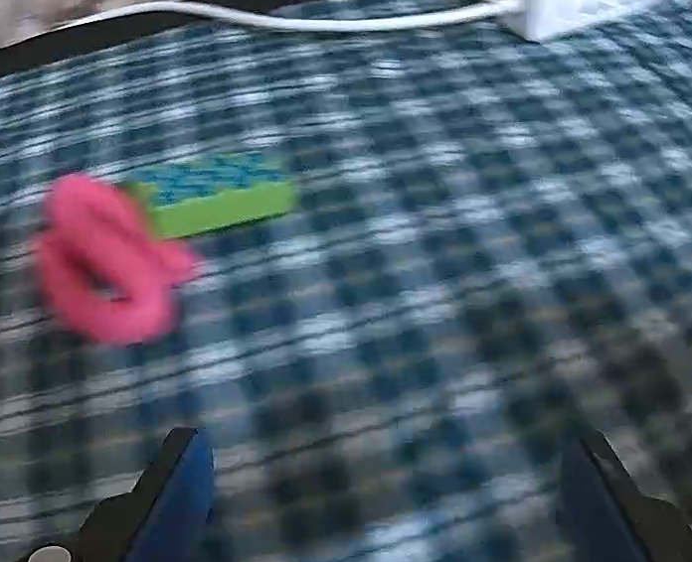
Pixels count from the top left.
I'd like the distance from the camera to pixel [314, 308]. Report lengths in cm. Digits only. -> 21.5
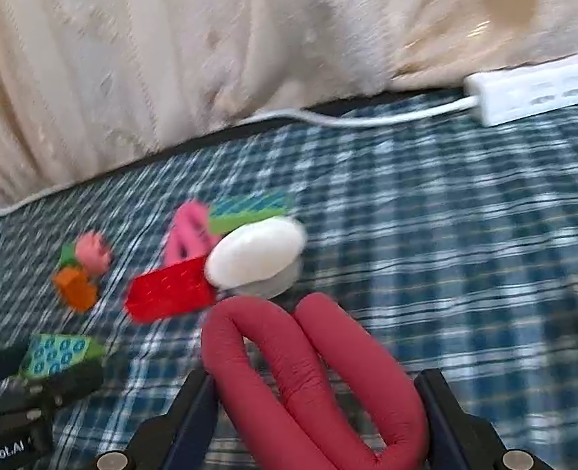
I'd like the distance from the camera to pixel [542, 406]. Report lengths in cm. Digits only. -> 15.0
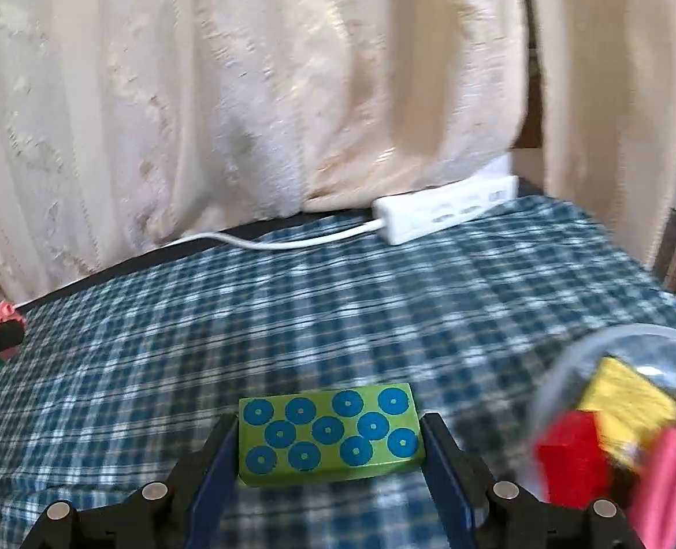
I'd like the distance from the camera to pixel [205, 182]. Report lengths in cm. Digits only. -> 38.4
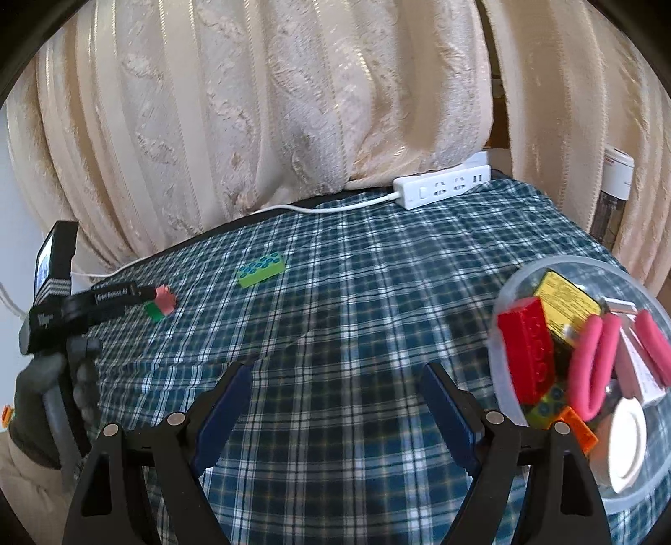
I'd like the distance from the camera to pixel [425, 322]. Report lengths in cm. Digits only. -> 20.8
